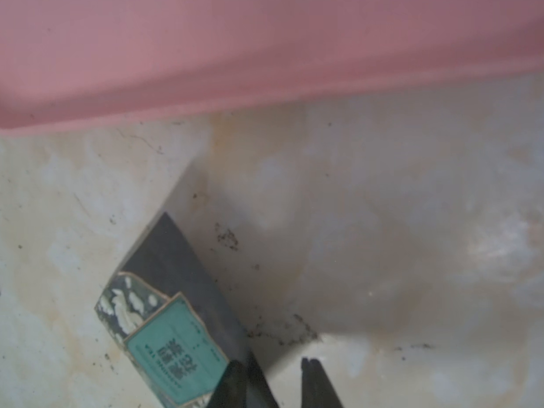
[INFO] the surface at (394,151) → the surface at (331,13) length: 3.6cm
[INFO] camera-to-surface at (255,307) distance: 10.6cm
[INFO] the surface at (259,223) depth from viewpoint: 9.7cm
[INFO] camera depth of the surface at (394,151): 7.8cm
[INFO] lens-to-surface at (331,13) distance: 7.2cm
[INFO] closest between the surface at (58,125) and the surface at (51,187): the surface at (58,125)
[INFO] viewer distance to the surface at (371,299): 9.2cm
